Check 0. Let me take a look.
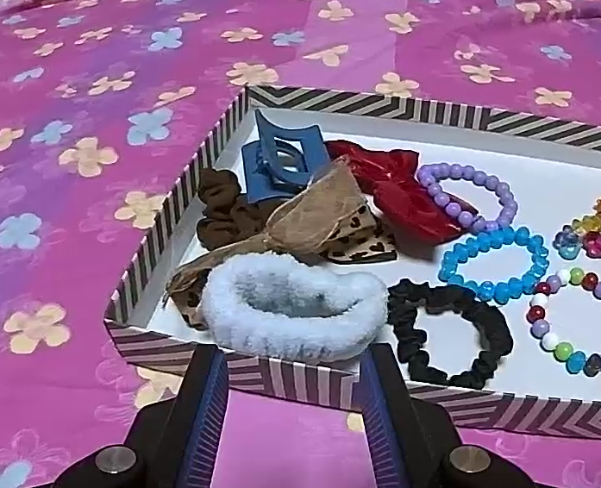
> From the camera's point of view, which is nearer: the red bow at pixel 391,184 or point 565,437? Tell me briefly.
Going with point 565,437.
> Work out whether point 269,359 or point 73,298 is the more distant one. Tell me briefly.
Point 73,298 lies farther out.
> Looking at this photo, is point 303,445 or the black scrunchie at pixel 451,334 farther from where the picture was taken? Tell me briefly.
The black scrunchie at pixel 451,334, by depth.
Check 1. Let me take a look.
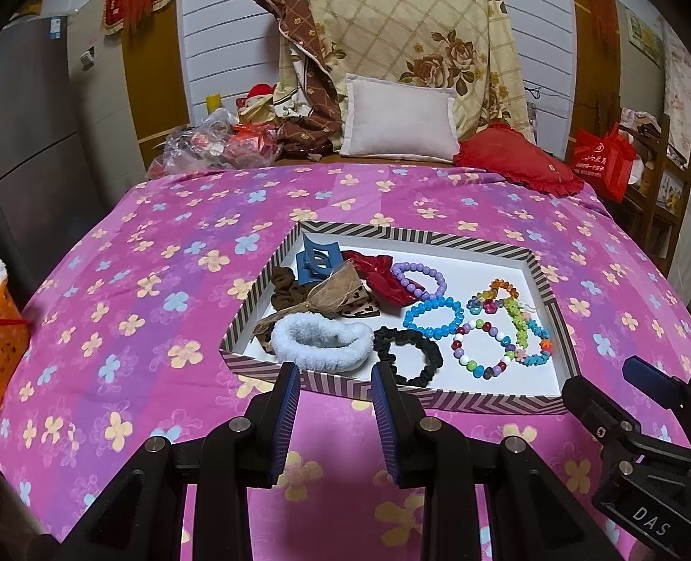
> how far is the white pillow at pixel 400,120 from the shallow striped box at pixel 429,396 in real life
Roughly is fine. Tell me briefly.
roughly 911 mm
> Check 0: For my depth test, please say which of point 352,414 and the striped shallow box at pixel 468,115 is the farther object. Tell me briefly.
I think the striped shallow box at pixel 468,115.
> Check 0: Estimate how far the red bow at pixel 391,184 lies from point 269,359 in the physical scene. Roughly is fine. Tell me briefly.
130 mm
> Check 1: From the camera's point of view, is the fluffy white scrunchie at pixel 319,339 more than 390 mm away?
no
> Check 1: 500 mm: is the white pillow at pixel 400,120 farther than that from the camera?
yes
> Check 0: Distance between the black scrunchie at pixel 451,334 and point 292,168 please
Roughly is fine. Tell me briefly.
Best guess: 153 mm.
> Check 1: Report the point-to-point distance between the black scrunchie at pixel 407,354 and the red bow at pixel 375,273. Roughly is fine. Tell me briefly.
Estimated: 88 mm.
